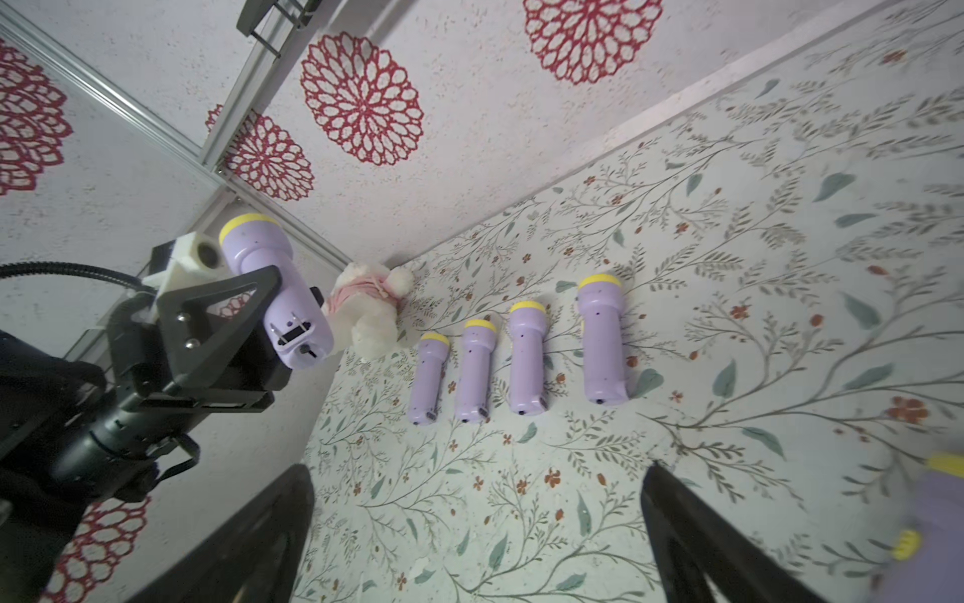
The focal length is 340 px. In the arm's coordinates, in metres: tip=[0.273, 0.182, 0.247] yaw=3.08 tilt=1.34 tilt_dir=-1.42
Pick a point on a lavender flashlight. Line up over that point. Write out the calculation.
Lavender flashlight: pixel (600, 290)
Going straight down, the gripper lands at: (725, 589)
Error right in the image ≈ -0.001 m
Error up in the image ≈ 0.220 m
Image right, in the arm's axes = (cos(yaw), sin(yaw)) = (cos(3.08), sin(3.08)) = (-0.998, 0.062)
Image up, in the arm's axes = (-sin(yaw), cos(yaw)) = (-0.062, -0.998)
Move = error right × image right + error up × image up = -0.001 × (-0.998, 0.062) + 0.220 × (-0.062, -0.998) = (-0.013, -0.220) m
New position = tip + move = (0.273, 0.182) + (-0.013, -0.220) = (0.260, -0.038) m
Length of the move = √((-0.013)² + (-0.220)²) = 0.220 m
Lined up before the move (within 0.02 m)? 0.220 ≥ 0.02, so no
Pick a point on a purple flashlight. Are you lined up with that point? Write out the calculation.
Purple flashlight: pixel (527, 315)
Going straight down, the gripper lands at: (725, 589)
Error right in the image ≈ -0.090 m
Error up in the image ≈ 0.241 m
Image right, in the arm's axes = (cos(yaw), sin(yaw)) = (cos(3.08), sin(3.08)) = (-0.998, 0.062)
Image up, in the arm's axes = (-sin(yaw), cos(yaw)) = (-0.062, -0.998)
Move = error right × image right + error up × image up = -0.090 × (-0.998, 0.062) + 0.241 × (-0.062, -0.998) = (0.075, -0.246) m
New position = tip + move = (0.273, 0.182) + (0.075, -0.246) = (0.348, -0.064) m
Length of the move = √(0.075² + (-0.246)²) = 0.257 m
Lined up (within 0.02 m)? 0.257 ≥ 0.02, so no
